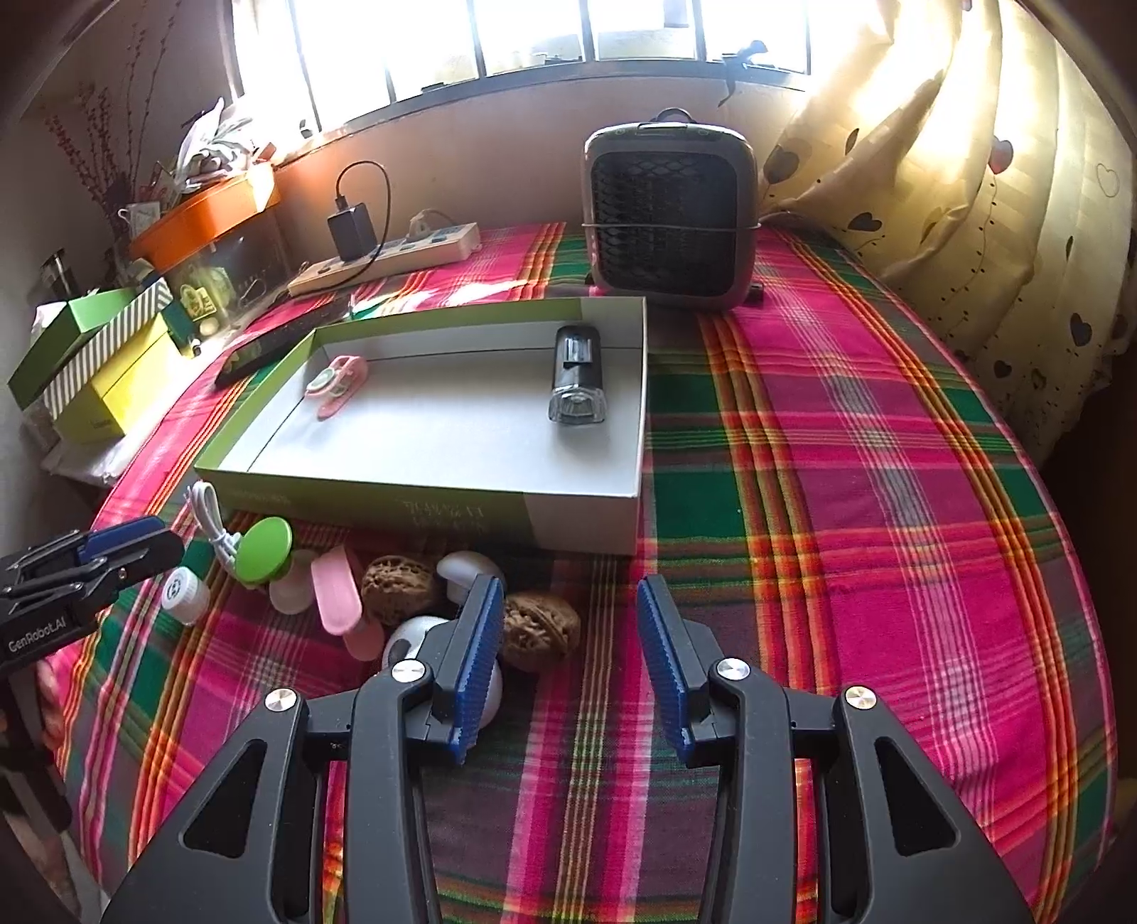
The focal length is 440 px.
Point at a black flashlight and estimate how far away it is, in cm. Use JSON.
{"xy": [578, 377], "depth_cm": 20.7}
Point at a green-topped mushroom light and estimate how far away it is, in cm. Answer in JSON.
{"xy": [265, 551], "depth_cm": 14.8}
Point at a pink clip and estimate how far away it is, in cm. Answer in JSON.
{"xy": [336, 591], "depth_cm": 14.1}
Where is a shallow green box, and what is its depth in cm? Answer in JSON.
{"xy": [427, 502], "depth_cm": 15.8}
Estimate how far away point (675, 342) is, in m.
0.260
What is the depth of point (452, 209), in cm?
51.8
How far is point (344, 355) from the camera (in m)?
0.291
